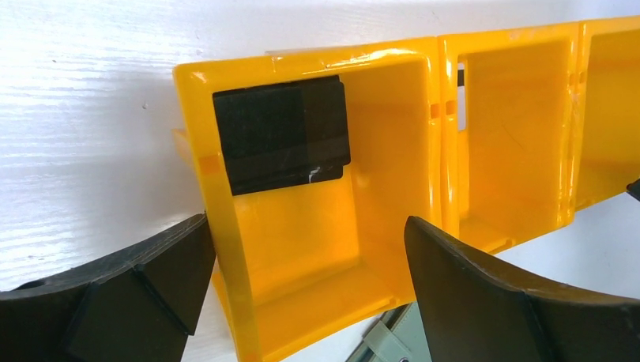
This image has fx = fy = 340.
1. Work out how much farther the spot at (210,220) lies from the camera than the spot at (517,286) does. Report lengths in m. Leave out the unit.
0.058
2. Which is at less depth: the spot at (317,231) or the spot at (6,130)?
spot at (6,130)
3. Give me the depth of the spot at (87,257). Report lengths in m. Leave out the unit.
0.180
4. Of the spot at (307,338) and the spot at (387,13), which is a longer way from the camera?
spot at (387,13)
